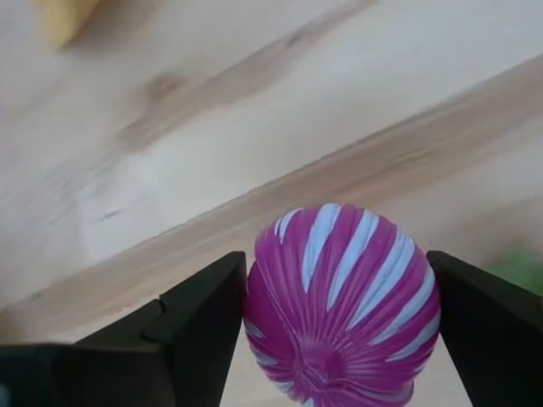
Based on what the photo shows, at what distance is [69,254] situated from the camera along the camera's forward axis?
0.590 feet

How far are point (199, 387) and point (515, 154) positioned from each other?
12.9 centimetres

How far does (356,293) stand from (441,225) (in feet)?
0.249

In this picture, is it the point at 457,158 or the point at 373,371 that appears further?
the point at 457,158

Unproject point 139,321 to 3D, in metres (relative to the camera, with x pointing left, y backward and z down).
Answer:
(0.023, -0.067, 0.021)

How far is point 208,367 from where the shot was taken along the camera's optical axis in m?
0.078

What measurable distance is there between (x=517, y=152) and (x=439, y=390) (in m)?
0.107

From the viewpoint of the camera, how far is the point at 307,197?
149mm

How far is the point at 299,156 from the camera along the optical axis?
0.146 meters

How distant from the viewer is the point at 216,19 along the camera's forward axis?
0.142m

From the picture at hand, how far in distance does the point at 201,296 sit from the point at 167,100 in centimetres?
10.1

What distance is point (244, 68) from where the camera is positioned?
0.470ft

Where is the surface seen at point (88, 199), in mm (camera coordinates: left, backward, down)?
(81, -171, -2)

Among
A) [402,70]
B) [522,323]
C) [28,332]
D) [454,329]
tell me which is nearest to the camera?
[522,323]

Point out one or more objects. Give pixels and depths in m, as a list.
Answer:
- striped pink fruit (339, 304): 0.081 m

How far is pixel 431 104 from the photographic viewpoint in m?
0.130

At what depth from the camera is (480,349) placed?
75mm

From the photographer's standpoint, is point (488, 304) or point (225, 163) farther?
point (225, 163)
